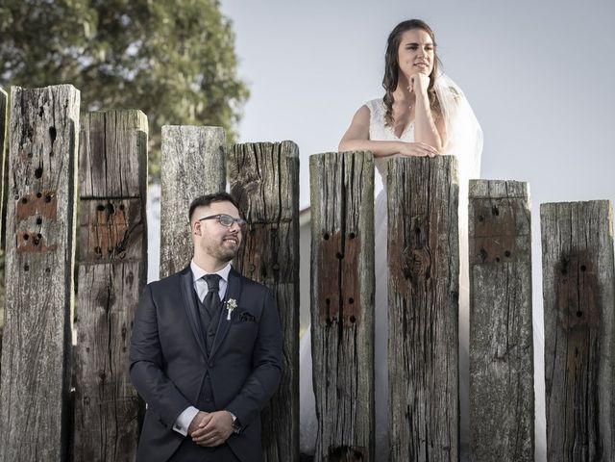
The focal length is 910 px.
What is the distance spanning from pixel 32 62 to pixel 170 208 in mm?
11132

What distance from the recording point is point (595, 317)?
4.39 meters

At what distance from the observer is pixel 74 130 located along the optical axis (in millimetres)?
4852

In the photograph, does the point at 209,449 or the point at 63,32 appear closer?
the point at 209,449

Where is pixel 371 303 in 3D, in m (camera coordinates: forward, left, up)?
(4.56, -0.32, -0.36)

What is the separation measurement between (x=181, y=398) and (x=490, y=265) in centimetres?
164

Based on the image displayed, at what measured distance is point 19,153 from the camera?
4.87 m

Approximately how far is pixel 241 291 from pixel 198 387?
0.50m

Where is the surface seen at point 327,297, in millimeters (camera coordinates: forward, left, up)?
(4602, -100, -339)

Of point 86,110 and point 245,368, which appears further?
point 86,110

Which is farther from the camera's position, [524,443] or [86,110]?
[86,110]

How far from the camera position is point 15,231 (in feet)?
15.8

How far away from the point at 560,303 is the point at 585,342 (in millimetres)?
217

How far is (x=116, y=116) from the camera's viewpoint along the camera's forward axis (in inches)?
189

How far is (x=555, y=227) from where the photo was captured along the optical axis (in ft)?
14.7

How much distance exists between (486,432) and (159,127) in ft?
40.6

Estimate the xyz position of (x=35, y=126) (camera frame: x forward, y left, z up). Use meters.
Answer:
(4.86, 1.46, 0.56)

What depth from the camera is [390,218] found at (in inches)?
181

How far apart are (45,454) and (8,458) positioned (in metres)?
0.21

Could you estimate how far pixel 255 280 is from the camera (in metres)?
4.67

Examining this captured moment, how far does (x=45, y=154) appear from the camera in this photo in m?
4.83
